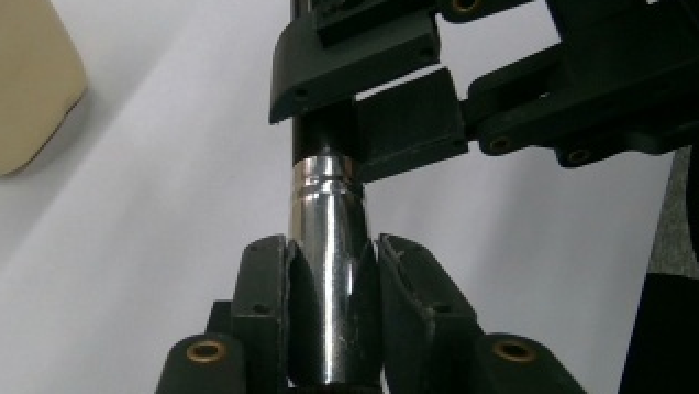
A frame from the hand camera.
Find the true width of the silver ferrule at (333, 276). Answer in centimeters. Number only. 1.5
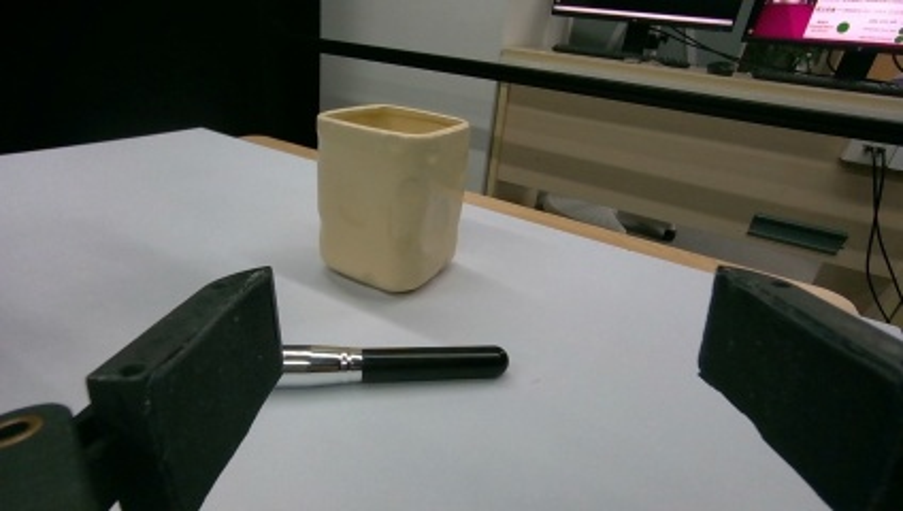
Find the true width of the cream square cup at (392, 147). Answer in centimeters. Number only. 9.6
